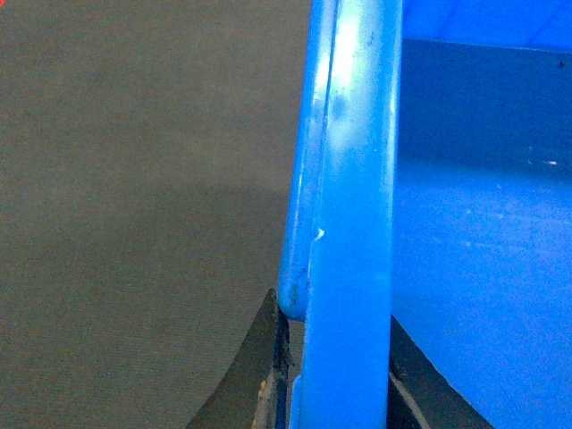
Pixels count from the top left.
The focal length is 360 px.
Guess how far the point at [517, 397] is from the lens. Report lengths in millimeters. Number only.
202

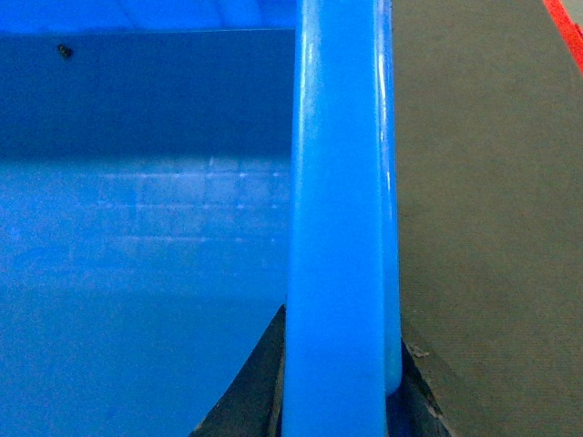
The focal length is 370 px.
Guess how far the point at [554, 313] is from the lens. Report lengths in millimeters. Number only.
339

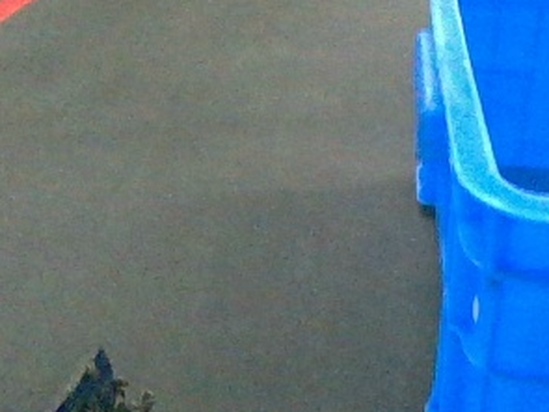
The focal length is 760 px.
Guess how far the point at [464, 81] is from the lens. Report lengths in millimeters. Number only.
313

